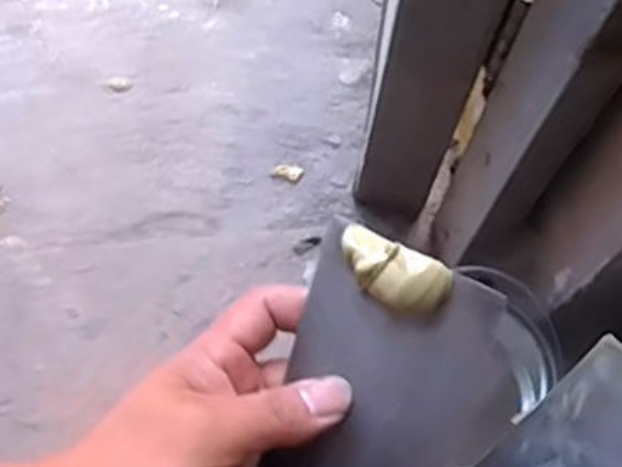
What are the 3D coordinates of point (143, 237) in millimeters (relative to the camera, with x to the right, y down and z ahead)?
(-191, 4, 916)

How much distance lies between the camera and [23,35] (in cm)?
108.2

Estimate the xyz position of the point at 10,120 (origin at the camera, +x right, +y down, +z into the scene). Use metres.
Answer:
(-0.372, -0.140, 0.995)

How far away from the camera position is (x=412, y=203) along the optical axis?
89.2 centimetres

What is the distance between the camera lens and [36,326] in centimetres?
87.4

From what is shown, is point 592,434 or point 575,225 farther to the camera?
point 575,225

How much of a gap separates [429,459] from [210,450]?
85 millimetres

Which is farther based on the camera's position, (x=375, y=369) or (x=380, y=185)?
(x=380, y=185)

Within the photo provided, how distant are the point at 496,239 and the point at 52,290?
47.5cm

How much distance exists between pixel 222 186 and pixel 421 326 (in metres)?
0.654

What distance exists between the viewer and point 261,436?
0.290 metres

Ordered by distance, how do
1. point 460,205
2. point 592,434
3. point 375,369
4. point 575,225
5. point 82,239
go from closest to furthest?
point 592,434
point 375,369
point 575,225
point 460,205
point 82,239

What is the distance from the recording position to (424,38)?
640 millimetres

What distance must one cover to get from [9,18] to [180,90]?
0.927 ft

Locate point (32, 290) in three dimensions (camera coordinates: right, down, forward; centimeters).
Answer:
(-30.8, 6.3, 88.3)

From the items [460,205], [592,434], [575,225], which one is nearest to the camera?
[592,434]

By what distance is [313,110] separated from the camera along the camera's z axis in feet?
3.328

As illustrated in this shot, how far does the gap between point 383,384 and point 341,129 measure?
71.0 cm

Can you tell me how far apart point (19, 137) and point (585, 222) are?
661 millimetres

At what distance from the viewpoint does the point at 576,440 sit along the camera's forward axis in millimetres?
272

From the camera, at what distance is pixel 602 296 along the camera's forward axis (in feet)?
2.301

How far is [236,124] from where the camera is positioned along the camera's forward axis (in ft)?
3.277

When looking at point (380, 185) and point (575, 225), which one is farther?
point (380, 185)
